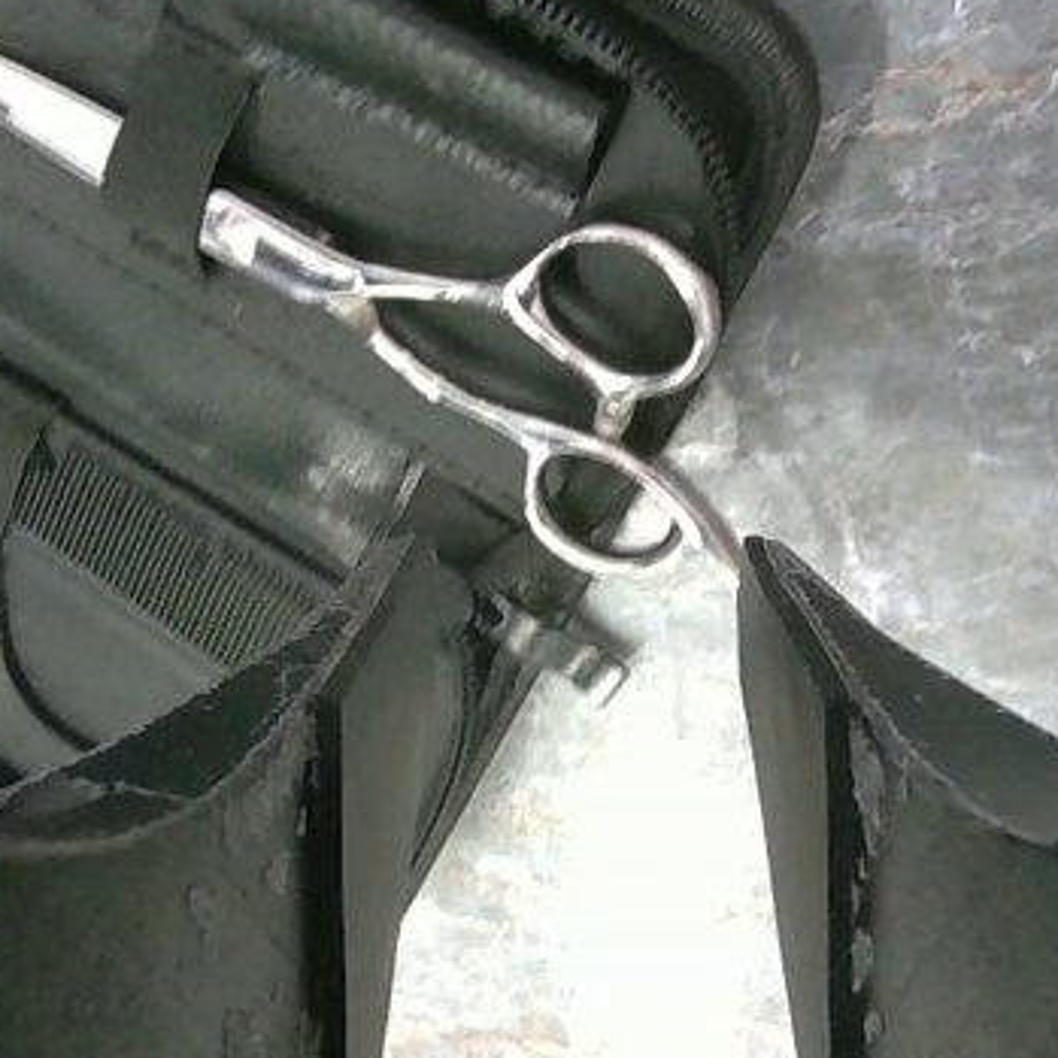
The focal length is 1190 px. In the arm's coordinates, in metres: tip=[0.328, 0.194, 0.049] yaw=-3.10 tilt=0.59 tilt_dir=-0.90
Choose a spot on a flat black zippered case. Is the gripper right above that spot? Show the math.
Flat black zippered case: pixel (401, 98)
Going straight down, the gripper lands at: (662, 473)
Offset right in the picture ≈ -0.037 m
Offset up in the picture ≈ 0.052 m
Picture right, in the arm's axes = (cos(yaw), sin(yaw)) = (cos(-3.10), sin(-3.10)) = (-0.999, -0.042)
Picture up, in the arm's axes = (-sin(yaw), cos(yaw)) = (0.042, -0.999)
Move = offset right × picture right + offset up × picture up = -0.037 × (-0.999, -0.042) + 0.052 × (0.042, -0.999) = (0.039, -0.050) m
Goal = tip + move = (0.328, 0.194) + (0.039, -0.050) = (0.367, 0.144) m
Length of the move = √(0.039² + (-0.050)²) = 0.063 m
Lined up (within 0.02 m)? 0.063 ≥ 0.02, so no
